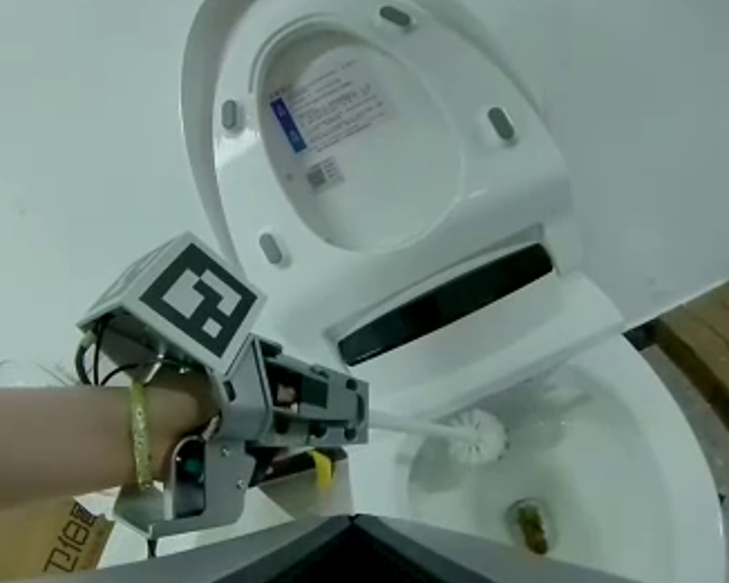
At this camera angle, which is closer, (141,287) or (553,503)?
(141,287)

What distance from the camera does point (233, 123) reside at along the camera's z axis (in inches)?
15.42

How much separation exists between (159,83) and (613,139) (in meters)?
0.786

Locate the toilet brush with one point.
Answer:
(477, 438)

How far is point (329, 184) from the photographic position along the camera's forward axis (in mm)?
462

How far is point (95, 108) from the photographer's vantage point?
491 mm

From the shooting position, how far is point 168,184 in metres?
0.563

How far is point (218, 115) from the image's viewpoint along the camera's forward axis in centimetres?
39.9

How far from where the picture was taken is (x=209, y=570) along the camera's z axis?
0.188ft

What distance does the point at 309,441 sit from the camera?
22.9cm

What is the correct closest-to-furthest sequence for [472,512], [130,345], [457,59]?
1. [130,345]
2. [457,59]
3. [472,512]

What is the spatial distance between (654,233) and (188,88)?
875mm

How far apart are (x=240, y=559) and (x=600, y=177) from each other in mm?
745

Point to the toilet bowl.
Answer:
(683,481)

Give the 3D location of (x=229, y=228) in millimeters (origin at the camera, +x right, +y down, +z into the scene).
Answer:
(-168, -82, 409)

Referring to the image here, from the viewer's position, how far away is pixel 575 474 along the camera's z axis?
1.305 feet

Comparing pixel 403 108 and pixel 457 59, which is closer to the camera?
pixel 457 59

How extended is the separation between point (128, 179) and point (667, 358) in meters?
1.252

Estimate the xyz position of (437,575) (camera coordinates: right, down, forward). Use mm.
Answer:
(17, 62, 58)
